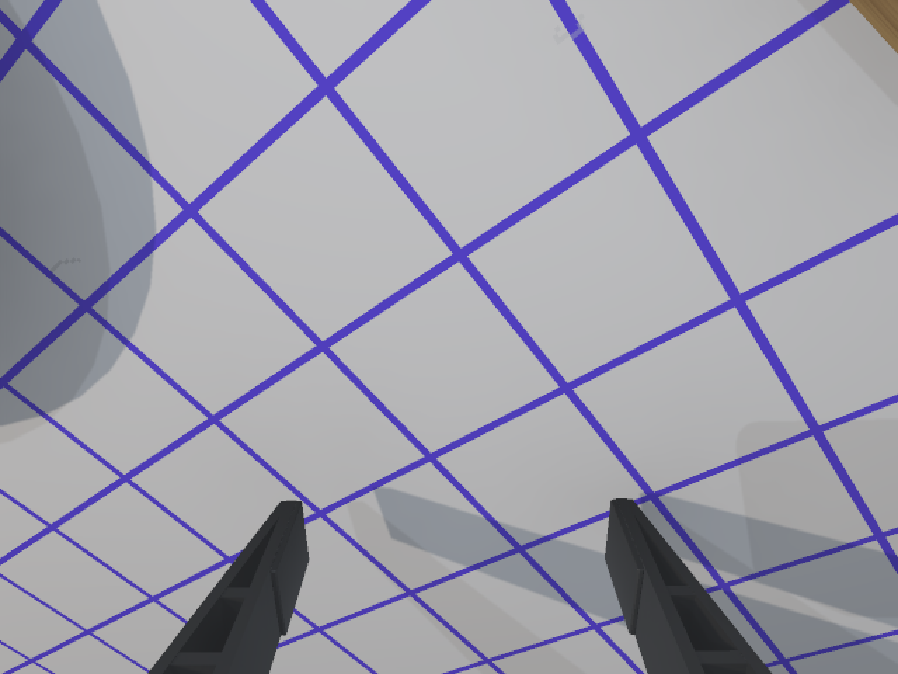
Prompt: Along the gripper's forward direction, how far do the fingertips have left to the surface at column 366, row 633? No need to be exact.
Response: around 1 in

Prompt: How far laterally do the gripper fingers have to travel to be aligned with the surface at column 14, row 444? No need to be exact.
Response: left: 4 in

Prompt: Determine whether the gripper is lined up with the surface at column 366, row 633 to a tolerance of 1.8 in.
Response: no

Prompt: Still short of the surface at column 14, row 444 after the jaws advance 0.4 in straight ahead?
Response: yes

